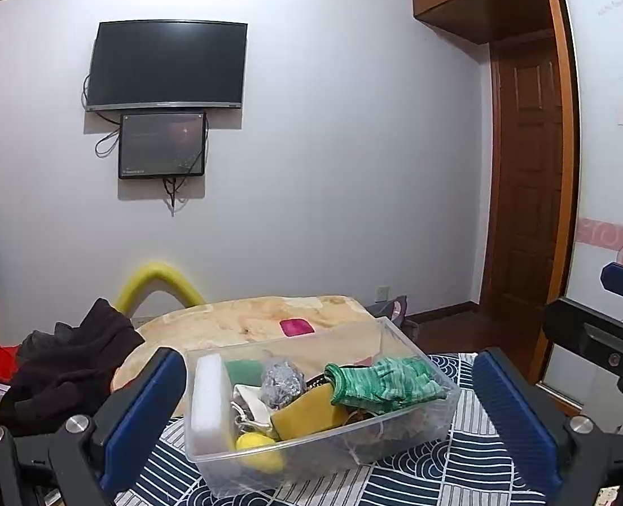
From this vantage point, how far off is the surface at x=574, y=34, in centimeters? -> Looking through the camera, the surface at x=574, y=34 is about 91.9 cm away.
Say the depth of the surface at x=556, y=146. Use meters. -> The surface at x=556, y=146 lies at roughly 1.637 m from the camera.
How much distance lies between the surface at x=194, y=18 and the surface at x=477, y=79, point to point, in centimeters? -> A string stretched from the surface at x=194, y=18 to the surface at x=477, y=79 would measure 191.6 cm.
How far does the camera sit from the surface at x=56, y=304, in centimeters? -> The estimated depth of the surface at x=56, y=304 from the camera is 133.9 cm.
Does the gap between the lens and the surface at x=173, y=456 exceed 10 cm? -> Yes
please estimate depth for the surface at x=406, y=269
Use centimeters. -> The z-distance from the camera to the surface at x=406, y=269 is 211.9 cm.
